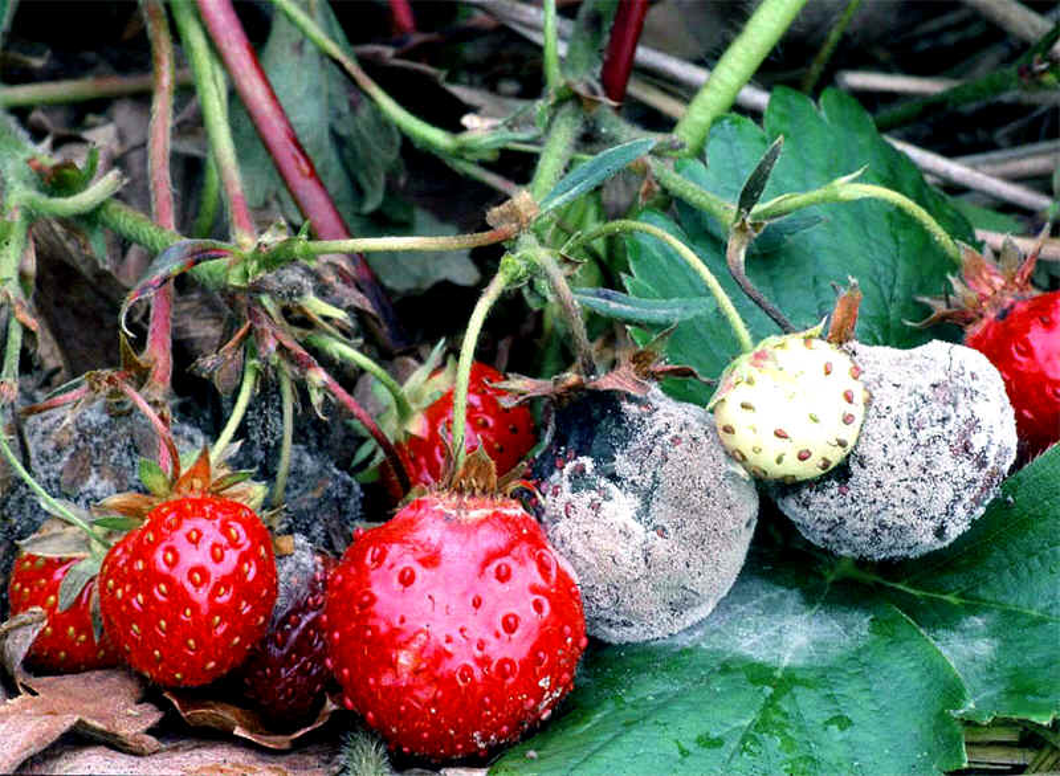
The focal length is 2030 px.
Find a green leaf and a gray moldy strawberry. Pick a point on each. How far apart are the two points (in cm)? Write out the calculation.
Green leaf: at (762, 691), depth ≈ 25.6 cm
Gray moldy strawberry: at (644, 513), depth ≈ 24.9 cm
Offset in the image plane ≈ 2.8 cm
Depth offset = 25.6 − 24.9 = 0.7 cm
Total distance = √(offset in the image plane² + depth offset²) = √(2.8² + 0.7²) = 2.9 cm
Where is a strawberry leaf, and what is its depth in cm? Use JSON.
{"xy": [803, 235], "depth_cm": 29.2}
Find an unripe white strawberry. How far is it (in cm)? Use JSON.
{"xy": [790, 407], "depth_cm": 23.9}
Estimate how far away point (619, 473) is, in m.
0.250
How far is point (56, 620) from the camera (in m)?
0.258
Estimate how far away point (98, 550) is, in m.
0.252
